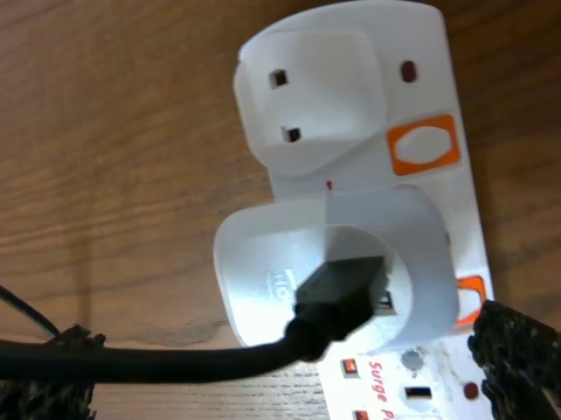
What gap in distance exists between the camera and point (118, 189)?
7.50 inches

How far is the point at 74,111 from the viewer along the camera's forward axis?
18.9 cm

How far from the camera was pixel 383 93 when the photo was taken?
0.12m

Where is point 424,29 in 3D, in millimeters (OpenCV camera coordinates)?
(44, -55, 115)

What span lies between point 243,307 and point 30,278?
0.18 metres

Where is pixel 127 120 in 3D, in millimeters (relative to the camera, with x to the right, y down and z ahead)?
(-74, -43, 181)

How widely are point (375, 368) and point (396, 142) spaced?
0.08 metres

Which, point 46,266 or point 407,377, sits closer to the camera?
point 407,377

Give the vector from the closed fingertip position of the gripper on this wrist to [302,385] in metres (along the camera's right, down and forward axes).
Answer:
(0.013, 0.050, 0.087)

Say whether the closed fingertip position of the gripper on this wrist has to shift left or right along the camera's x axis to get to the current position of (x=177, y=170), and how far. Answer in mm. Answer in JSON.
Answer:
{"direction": "left", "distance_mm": 46}

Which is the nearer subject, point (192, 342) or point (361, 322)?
point (361, 322)

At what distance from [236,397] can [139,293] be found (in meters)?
0.07

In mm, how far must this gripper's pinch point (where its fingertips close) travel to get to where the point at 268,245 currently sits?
27

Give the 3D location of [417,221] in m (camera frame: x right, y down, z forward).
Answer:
(0.035, 0.003, 0.099)

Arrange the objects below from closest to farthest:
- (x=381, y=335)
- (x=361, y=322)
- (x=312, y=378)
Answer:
(x=361, y=322), (x=381, y=335), (x=312, y=378)

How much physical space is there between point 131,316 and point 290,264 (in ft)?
0.45

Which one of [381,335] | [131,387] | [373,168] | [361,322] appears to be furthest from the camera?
[131,387]

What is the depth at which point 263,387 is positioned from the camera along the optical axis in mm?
189

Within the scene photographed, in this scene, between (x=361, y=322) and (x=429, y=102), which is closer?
(x=361, y=322)

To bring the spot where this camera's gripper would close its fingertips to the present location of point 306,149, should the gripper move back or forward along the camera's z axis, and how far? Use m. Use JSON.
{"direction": "forward", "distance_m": 0.033}

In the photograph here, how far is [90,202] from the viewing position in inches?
7.78

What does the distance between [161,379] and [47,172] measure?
0.19 meters

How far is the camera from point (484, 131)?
137 mm

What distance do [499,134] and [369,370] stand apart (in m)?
0.10

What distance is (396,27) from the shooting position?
0.12m

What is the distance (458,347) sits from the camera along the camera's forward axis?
0.13m

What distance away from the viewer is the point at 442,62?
117 mm
